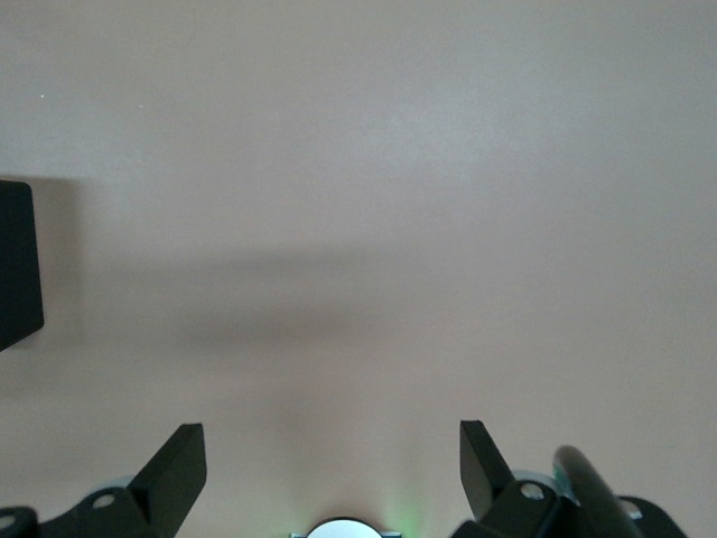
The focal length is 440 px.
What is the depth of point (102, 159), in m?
0.622
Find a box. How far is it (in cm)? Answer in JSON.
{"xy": [17, 263], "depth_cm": 61.0}
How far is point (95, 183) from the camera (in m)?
0.630
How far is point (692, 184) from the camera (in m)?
0.594
